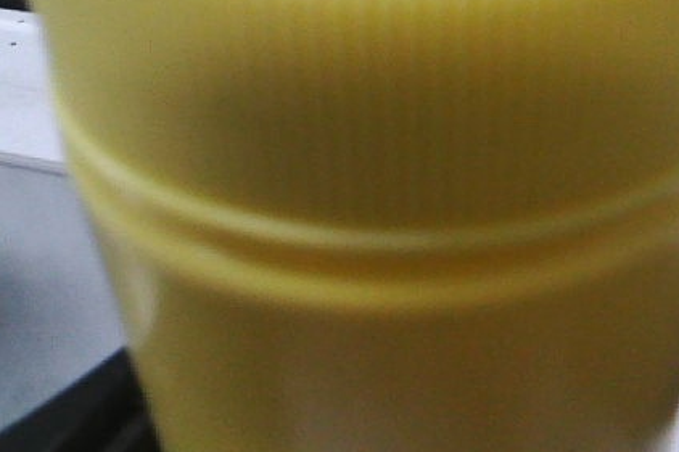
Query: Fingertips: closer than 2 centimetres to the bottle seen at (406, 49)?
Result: no
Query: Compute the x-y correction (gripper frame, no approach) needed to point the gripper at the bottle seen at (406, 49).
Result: left by 1.1 centimetres, then up by 4.1 centimetres
